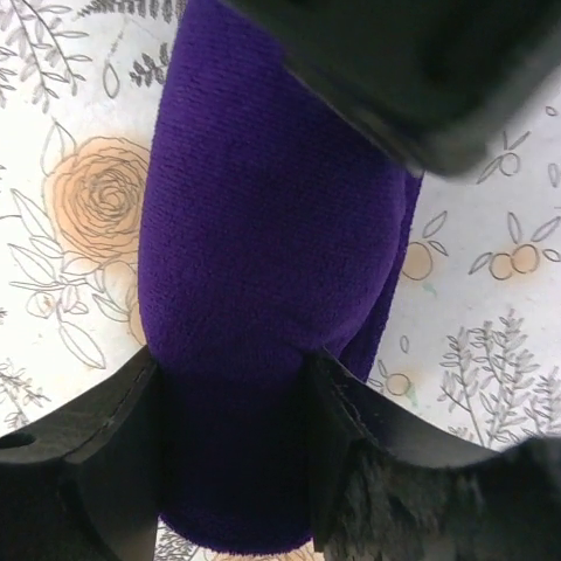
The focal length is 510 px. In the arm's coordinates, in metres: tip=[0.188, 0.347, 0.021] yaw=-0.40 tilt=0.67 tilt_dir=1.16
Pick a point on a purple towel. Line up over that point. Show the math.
Purple towel: at (278, 203)
Spot straight below the gripper: (234, 345)
Error right in the picture ≈ 0.010 m
Error up in the picture ≈ 0.043 m
Picture right, in the arm's axes = (cos(yaw), sin(yaw)) = (cos(-0.40), sin(-0.40)) = (0.921, -0.389)
Picture up, in the arm's axes = (-sin(yaw), cos(yaw)) = (0.389, 0.921)
Move = error right * picture right + error up * picture up = 0.010 * (0.921, -0.389) + 0.043 * (0.389, 0.921) = (0.026, 0.036) m
Goal = tip + move = (0.188, 0.347) + (0.026, 0.036) = (0.214, 0.383) m
Length of the move = sqrt(0.026^2 + 0.036^2) = 0.044 m
Lined up to begin with (within 0.02 m)? 0.044 >= 0.02, so no
